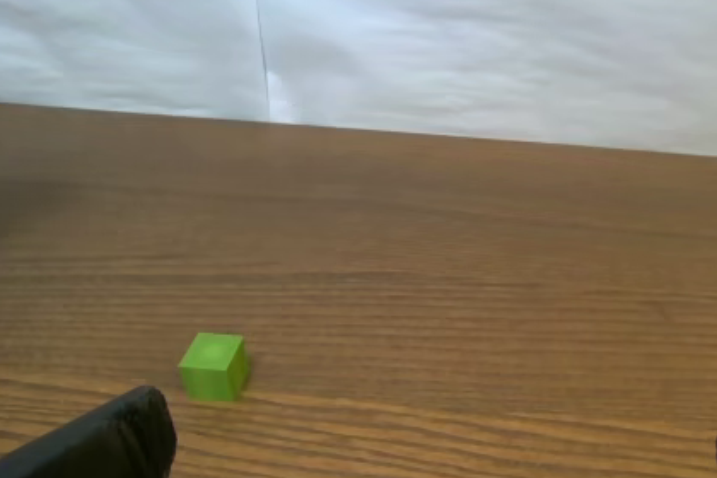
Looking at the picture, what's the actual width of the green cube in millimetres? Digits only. 35
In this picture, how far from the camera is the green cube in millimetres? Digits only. 301
